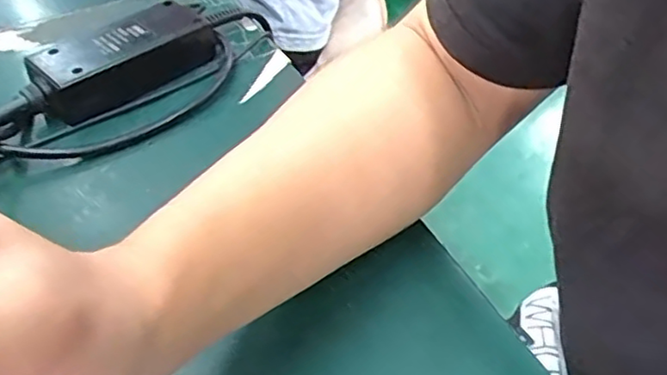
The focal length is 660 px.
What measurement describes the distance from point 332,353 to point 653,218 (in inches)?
5.77

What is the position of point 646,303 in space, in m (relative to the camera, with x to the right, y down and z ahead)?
(0.136, 0.050, 0.291)

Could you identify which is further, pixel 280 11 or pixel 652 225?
pixel 280 11

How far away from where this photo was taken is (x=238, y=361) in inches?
11.10

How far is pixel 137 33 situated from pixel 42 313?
328 millimetres

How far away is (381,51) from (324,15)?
61.0cm

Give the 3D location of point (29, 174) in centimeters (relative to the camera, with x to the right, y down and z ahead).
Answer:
(-17.8, -0.8, 37.9)

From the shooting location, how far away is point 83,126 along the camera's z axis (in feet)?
1.326

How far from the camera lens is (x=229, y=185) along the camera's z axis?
0.262 m

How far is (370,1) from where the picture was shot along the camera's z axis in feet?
3.200

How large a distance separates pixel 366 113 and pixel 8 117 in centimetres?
23.5

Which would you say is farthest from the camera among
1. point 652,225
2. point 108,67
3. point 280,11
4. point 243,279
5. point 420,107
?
point 280,11

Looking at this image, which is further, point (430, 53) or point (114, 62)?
point (114, 62)

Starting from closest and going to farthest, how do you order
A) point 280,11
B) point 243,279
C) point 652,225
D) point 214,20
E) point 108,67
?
point 243,279
point 652,225
point 108,67
point 214,20
point 280,11

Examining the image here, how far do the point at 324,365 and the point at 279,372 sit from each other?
0.066 feet

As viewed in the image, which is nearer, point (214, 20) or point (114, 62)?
point (114, 62)

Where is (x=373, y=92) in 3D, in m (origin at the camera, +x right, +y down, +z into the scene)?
(0.019, -0.044, 0.305)

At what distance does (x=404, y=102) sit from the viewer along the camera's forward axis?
12.13 inches

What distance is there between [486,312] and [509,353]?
2.4 cm

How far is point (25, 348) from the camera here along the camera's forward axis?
13.6 centimetres

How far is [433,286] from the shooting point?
0.314m

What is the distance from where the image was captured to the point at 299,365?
285 mm

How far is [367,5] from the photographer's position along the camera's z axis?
38.29 inches
